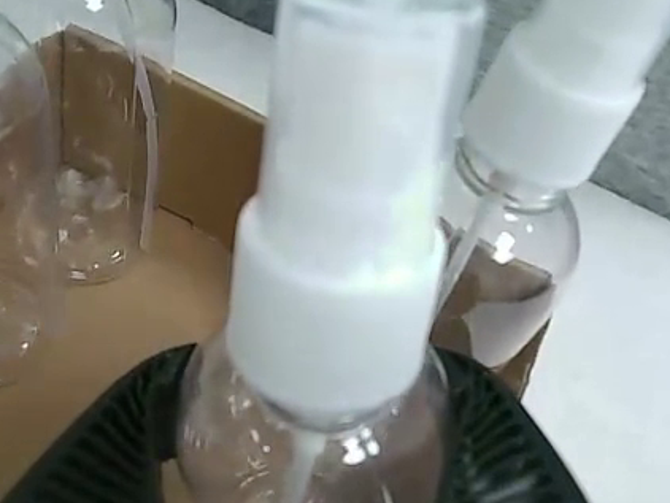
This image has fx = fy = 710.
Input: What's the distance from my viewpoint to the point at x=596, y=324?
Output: 22.1cm
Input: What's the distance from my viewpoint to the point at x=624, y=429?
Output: 20.0cm
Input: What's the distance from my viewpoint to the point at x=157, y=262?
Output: 19.5cm
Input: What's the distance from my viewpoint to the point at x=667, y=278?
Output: 24.0cm
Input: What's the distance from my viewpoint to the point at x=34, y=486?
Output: 8.9cm
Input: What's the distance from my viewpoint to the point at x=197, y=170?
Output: 20.0cm
